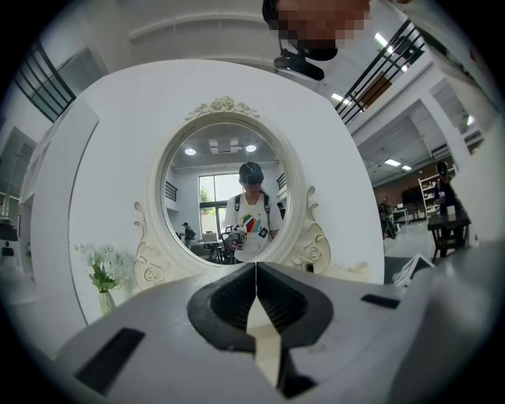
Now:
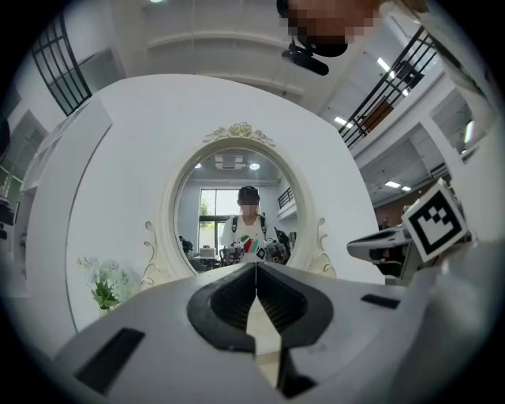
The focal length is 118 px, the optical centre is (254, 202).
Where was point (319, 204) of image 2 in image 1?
[309, 174]
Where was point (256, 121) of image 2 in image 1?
[241, 95]
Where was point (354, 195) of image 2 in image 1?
[348, 167]
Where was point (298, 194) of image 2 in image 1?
[286, 164]
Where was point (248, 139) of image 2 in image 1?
[231, 112]
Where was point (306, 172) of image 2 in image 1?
[294, 142]
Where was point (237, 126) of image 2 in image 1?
[219, 101]
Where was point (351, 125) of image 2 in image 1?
[348, 101]
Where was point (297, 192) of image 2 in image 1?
[285, 162]
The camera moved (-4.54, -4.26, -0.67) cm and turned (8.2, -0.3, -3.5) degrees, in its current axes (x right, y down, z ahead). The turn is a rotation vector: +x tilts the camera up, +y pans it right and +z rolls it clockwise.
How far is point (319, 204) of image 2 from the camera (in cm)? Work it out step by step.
Match in image 1: (309, 174)
Lens distortion: too large to triangulate
Estimated depth ~ 45.4 cm
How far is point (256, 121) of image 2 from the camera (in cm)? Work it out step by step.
Match in image 1: (241, 95)
Lens distortion: too large to triangulate
Estimated depth ~ 56.3 cm
